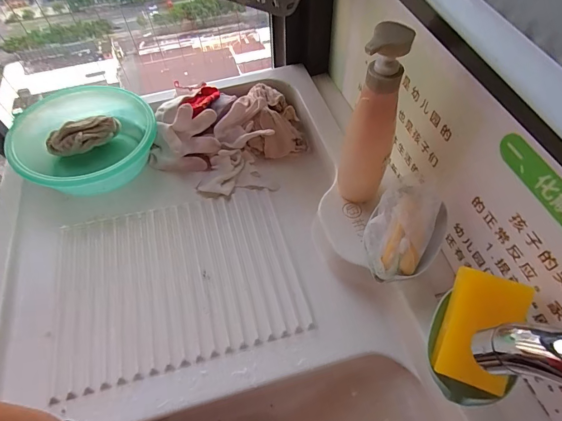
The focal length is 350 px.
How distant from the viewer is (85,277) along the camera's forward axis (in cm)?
51.1

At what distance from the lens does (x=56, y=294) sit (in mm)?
491

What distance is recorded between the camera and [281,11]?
55.5cm

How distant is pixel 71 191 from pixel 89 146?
0.12 metres

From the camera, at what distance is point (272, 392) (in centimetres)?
49.8

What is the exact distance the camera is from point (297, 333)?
470 mm

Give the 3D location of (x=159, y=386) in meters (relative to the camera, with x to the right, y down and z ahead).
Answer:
(-0.149, 0.217, 0.429)

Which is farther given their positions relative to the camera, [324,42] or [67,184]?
[324,42]

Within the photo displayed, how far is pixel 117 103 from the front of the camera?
0.65 meters

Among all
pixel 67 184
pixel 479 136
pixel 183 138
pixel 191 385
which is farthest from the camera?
pixel 183 138

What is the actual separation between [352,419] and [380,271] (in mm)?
237

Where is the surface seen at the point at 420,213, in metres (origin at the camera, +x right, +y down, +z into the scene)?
(0.163, 0.003, 0.407)

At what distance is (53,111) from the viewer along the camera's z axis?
2.170ft

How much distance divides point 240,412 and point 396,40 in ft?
1.68

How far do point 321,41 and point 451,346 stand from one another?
1.952ft

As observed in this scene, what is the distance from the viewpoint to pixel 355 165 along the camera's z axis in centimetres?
47.3

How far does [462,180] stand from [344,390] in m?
0.33

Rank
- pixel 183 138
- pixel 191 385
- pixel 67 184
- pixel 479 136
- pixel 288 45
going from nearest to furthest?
pixel 479 136, pixel 191 385, pixel 67 184, pixel 183 138, pixel 288 45

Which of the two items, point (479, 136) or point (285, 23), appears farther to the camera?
point (285, 23)

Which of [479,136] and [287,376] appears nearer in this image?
[479,136]

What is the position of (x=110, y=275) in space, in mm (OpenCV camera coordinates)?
(-252, 95, 513)

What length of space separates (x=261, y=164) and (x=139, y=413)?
41.8cm

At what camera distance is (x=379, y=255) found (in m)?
0.40
